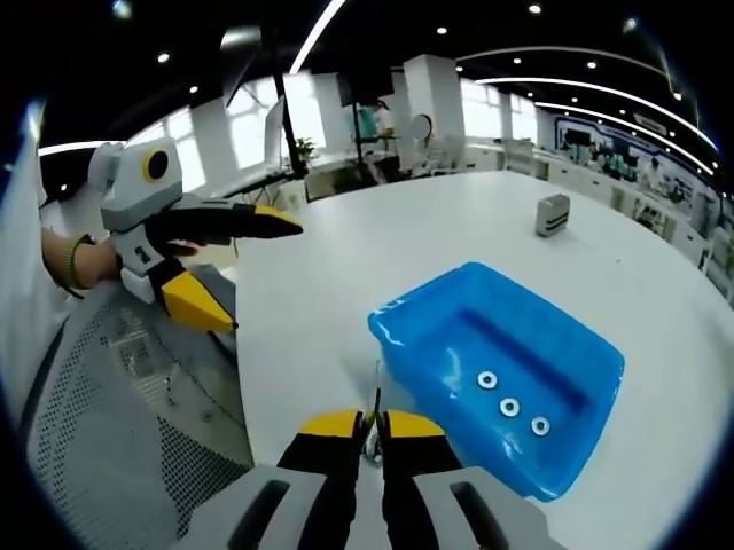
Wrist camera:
[request] Tell me the distance from the viewpoint to the point at column 240, row 330. Give it in mm.
[reply] 253
[request] What's the front-to-back distance from the point at column 466, row 415 to the point at column 360, row 298, relative to the camera? Give it in mm.
[reply] 165
[request] Camera-to-point at column 272, row 323 range? Give it in mm.
[reply] 256
